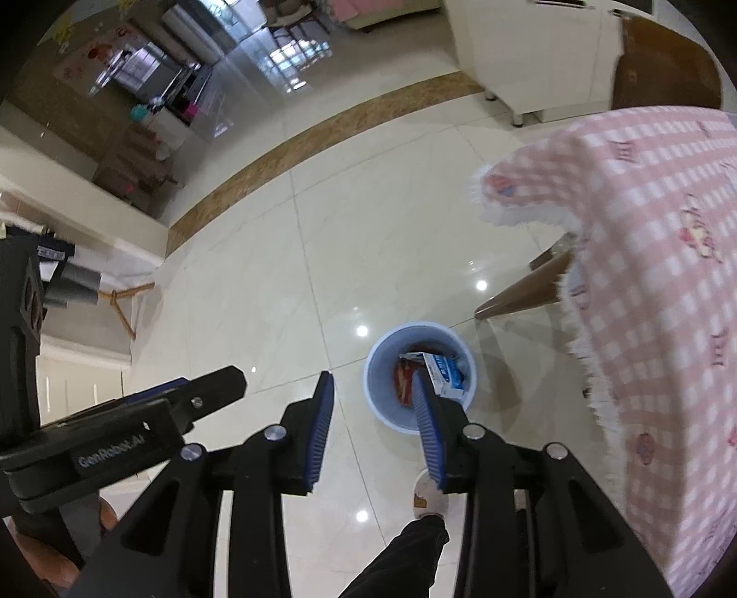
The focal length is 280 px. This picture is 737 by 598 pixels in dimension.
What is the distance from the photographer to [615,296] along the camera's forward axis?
13.8cm

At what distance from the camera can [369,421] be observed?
2.762 feet

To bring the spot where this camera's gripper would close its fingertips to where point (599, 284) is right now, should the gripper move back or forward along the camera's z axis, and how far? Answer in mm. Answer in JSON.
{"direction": "forward", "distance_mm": 24}

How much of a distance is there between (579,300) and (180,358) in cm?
156.2

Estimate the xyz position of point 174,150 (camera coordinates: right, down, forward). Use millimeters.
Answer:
(-1996, -1593, 2009)

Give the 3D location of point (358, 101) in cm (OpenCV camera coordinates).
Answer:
(-7.7, -113.6, 125.8)

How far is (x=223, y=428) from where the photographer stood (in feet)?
3.337

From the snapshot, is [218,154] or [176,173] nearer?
[218,154]

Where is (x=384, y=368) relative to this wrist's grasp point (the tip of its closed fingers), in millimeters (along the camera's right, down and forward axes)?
(31, 116, 569)

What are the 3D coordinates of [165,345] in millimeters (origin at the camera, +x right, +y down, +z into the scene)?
(-1159, 210, 1276)

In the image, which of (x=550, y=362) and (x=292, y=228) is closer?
(x=550, y=362)

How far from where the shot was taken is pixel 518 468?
0.064 meters

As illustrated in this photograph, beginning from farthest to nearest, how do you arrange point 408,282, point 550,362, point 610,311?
point 408,282 → point 550,362 → point 610,311

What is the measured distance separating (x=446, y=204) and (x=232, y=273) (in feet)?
3.160

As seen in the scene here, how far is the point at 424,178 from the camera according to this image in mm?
989

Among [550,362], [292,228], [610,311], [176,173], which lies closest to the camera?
[610,311]

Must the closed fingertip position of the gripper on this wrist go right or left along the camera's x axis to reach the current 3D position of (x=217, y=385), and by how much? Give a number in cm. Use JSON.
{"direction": "left", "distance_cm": 7.6}

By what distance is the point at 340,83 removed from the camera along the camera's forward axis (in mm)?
1382

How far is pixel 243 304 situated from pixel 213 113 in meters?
2.340

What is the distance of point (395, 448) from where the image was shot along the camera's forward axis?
2.609 feet

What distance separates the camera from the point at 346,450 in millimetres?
841

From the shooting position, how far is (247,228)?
4.046ft

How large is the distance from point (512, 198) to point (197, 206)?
6.044ft

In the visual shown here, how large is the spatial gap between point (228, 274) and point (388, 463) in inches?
41.28

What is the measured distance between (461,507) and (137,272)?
7.369 feet

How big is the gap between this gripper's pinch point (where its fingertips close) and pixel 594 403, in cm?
20.9

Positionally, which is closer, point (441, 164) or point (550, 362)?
point (550, 362)
